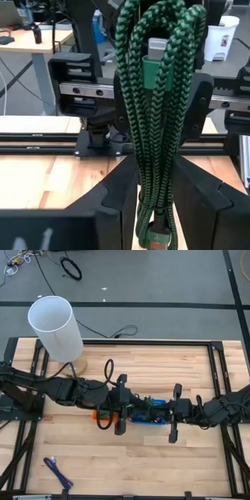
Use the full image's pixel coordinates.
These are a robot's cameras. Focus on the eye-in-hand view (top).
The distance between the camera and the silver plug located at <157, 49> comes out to 88 millimetres.
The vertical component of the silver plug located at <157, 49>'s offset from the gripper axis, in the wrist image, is 54 millimetres up.
